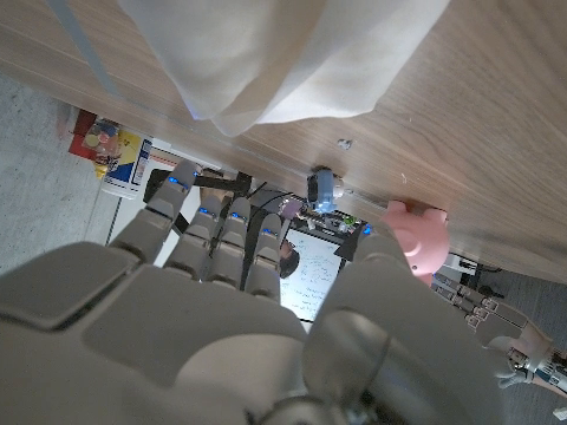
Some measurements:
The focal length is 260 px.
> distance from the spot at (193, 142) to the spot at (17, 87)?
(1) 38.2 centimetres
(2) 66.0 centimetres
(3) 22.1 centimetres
(1)
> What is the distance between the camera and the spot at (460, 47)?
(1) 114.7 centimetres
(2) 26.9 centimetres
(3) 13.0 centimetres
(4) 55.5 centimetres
(3)
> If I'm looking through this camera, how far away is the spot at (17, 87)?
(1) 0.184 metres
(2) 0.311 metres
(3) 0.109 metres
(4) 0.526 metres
(4)
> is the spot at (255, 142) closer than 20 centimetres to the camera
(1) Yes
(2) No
(2)
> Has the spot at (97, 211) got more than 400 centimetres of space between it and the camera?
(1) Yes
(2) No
(2)
